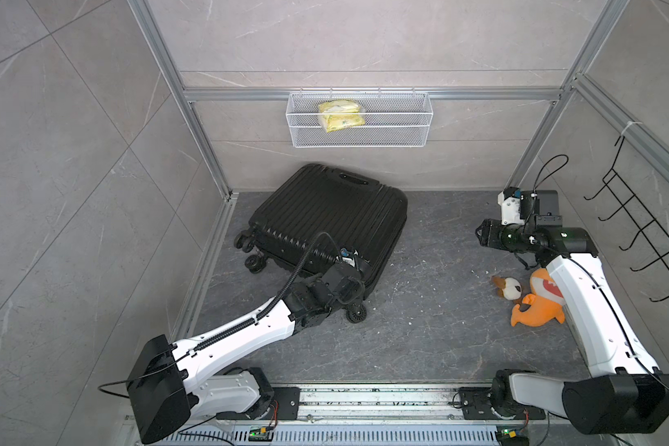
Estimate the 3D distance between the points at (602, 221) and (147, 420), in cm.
104.8
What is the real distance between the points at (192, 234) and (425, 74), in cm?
92.5
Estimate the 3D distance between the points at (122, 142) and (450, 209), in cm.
105.5
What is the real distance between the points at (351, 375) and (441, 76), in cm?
90.3
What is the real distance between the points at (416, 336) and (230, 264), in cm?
64.9
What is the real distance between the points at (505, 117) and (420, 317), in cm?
72.9
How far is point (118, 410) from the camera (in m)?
0.734
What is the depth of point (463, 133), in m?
1.063
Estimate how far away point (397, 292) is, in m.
0.948
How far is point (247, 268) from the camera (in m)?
0.978
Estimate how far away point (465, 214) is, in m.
1.161
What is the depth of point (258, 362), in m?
0.822
